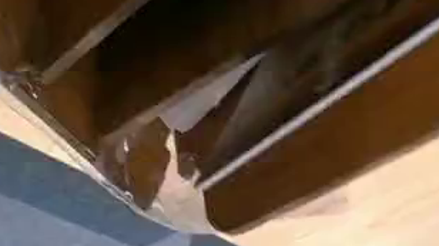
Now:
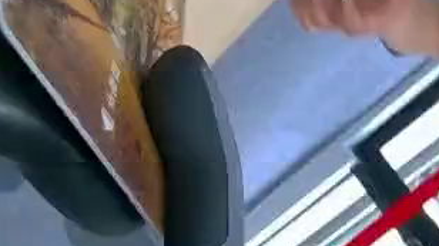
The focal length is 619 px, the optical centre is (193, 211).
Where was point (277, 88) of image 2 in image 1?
hidden
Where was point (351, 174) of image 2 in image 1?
out of view
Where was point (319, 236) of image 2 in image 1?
out of view
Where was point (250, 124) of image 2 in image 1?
out of view
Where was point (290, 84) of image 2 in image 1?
out of view
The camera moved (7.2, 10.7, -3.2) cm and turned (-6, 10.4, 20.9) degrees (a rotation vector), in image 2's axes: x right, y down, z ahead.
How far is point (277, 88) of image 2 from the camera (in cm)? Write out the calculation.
In image 1: hidden, so can't triangulate
Estimated depth ≈ 269.5 cm
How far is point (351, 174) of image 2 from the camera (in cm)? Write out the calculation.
In image 1: out of view, so can't triangulate
Estimated depth ≈ 382.8 cm
